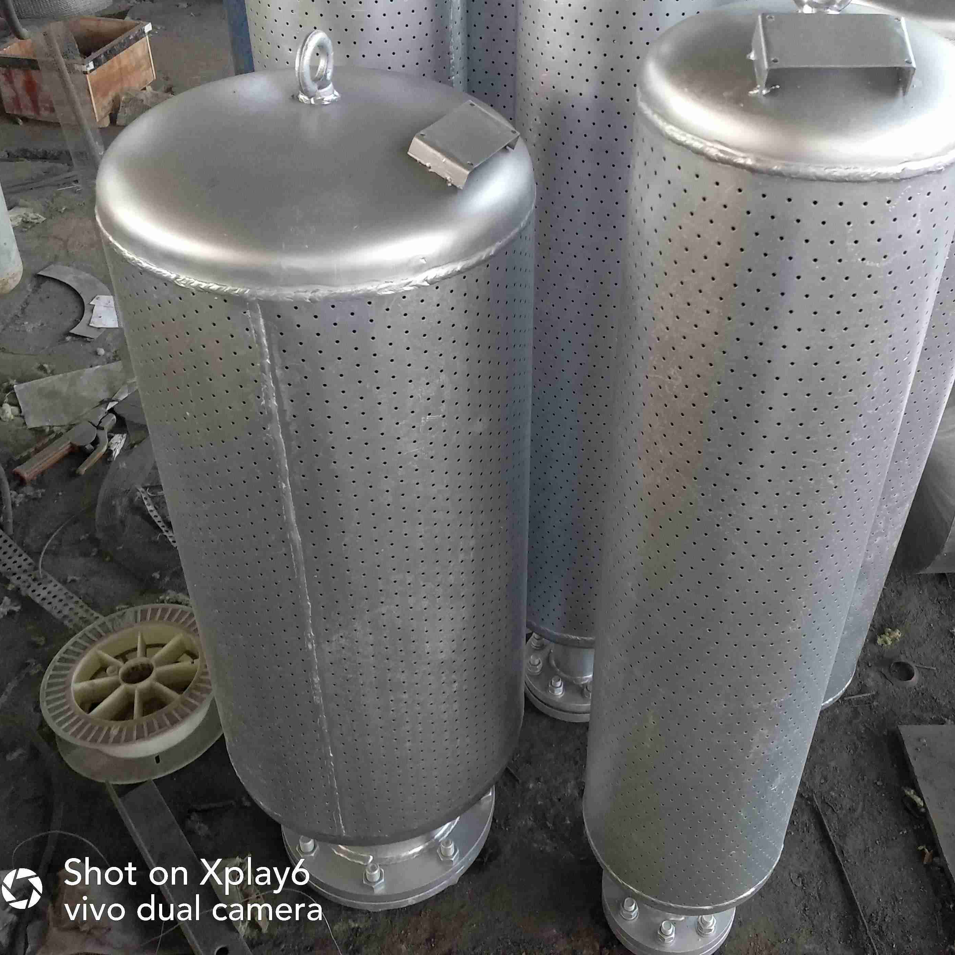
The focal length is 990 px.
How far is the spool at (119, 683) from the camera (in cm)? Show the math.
Opposite edges: (104, 616), (148, 780)
True size: about 29.6 cm
Size in pixels = sqrt((148 - 104)^2 + (780 - 616)^2) = 170 px
Distance = focal length * true size / size in pixels = 990 * 29.6 / 170 = 172.4 cm
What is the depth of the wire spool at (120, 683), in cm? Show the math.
Opposite edges: (106, 615), (149, 780)
True size: about 29.7 cm
Size in pixels = sqrt((149 - 106)^2 + (780 - 615)^2) = 171 px
Distance = focal length * true size / size in pixels = 990 * 29.7 / 171 = 171.9 cm
